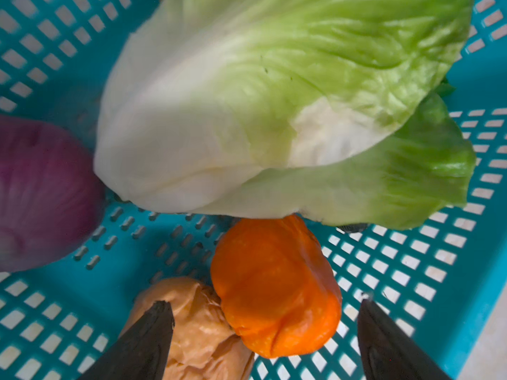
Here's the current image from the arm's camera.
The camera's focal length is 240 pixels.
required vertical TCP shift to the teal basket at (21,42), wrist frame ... Up by 3.6in
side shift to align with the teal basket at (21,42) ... Left by 4.8in
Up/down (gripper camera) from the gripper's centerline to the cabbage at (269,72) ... Up
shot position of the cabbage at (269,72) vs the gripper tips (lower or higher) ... Higher
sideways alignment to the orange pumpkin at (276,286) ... Right by 0.3in
